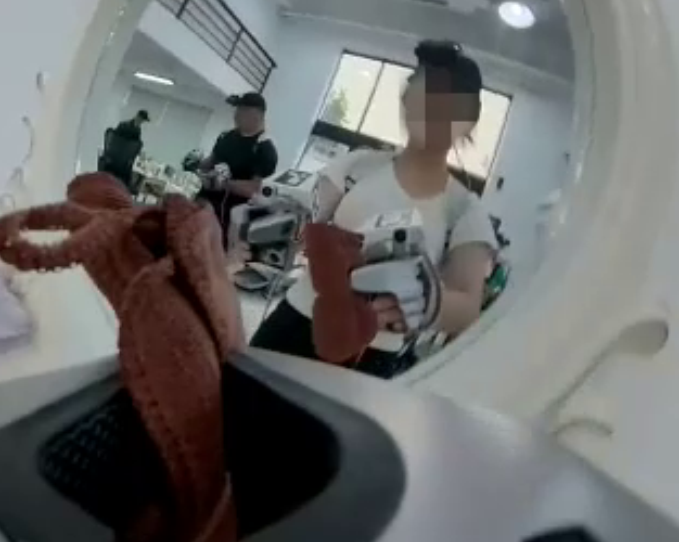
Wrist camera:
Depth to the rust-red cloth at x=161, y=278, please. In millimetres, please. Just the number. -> 84
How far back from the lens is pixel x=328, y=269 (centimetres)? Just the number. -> 36
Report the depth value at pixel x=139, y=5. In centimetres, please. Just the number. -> 25
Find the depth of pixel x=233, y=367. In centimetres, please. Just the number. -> 9
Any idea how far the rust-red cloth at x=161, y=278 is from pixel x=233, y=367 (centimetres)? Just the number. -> 3
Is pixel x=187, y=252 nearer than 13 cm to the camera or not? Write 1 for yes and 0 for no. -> 1
